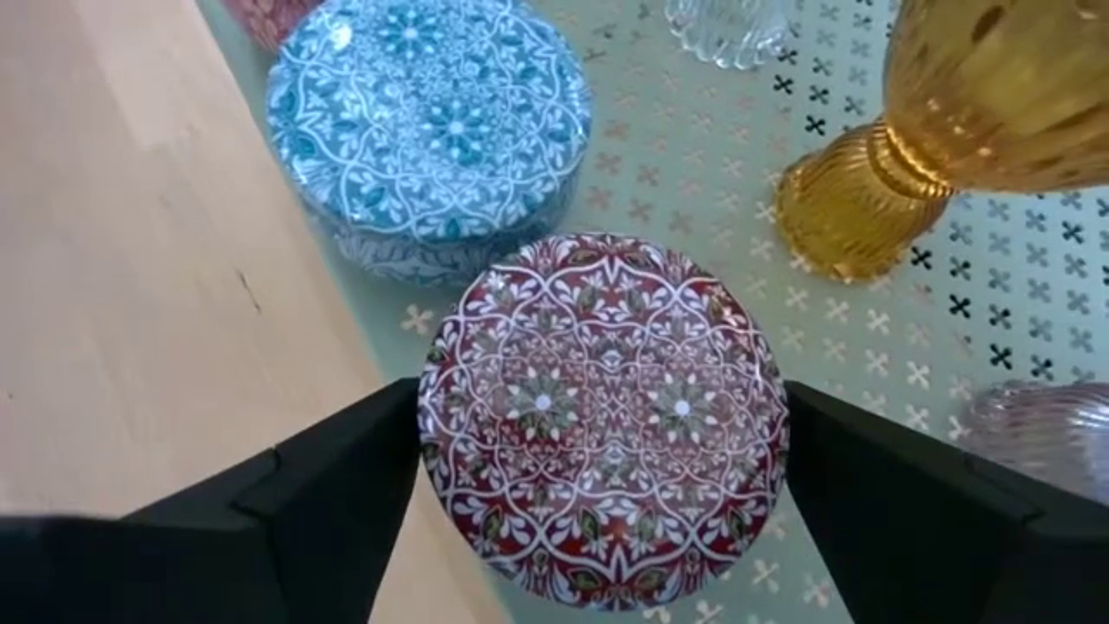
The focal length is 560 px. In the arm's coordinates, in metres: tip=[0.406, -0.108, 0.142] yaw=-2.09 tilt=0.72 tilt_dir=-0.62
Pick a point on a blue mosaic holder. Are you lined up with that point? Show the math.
Blue mosaic holder: pixel (394, 129)
Spot straight below the gripper: (607, 406)
Gap right in the picture ~ -0.040 m
Gap up in the picture ~ 0.043 m
Picture right, in the arm's axes = (cos(yaw), sin(yaw)) = (cos(-2.09), sin(-2.09)) = (-0.496, -0.868)
Picture up, in the arm's axes = (-sin(yaw), cos(yaw)) = (0.868, -0.496)
Move = gap right * picture right + gap up * picture up = -0.040 * (-0.496, -0.868) + 0.043 * (0.868, -0.496) = (0.057, 0.013) m
Target = tip + move = (0.406, -0.108) + (0.057, 0.013) = (0.463, -0.095) m
Distance to move = sqrt(0.057**2 + 0.013**2) = 0.058 m
Lined up (within 0.02 m)? 0.058 >= 0.02, so no
